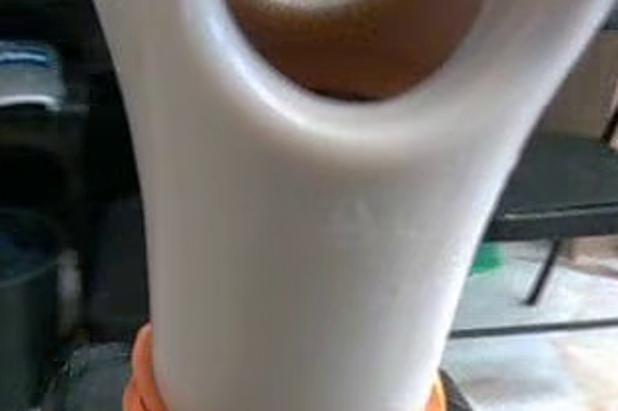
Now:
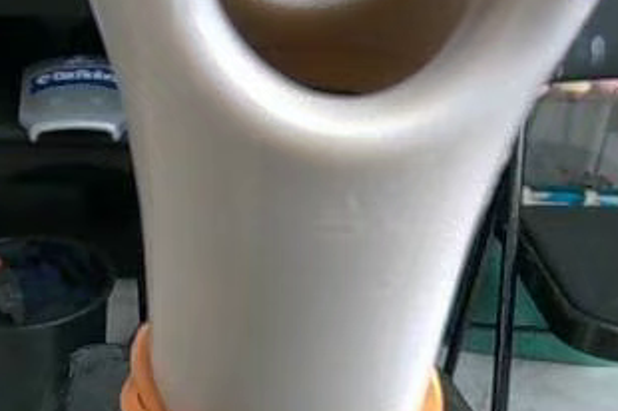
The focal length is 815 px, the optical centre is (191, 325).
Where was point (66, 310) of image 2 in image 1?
[27, 267]
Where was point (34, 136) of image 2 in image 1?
out of view
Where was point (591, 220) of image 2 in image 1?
hidden
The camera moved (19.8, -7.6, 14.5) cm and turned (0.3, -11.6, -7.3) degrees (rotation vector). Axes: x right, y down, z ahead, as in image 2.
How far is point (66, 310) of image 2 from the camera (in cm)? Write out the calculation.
Same point in image 1: (27, 267)
Lens distortion: small
Without the rotation = (27, 267) rotated by (-0.3, 11.6, 7.3) degrees = (202, 263)
Parallax in x = 202 − 66 = 136 px
Pixels from centre = 202 − 191 = 11 px
Depth = (focal length × move right − pixels from centre × move ahead) ÷ parallax = (815 × 19.8 − 11 × 14.5) ÷ 136 = (16137 − 159.5) ÷ 136 = 15977.5 ÷ 136 = 117.5 cm
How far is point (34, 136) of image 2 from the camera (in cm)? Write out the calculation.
Same point in image 1: out of view, so can't triangulate
Estimated depth ≈ 117.7 cm
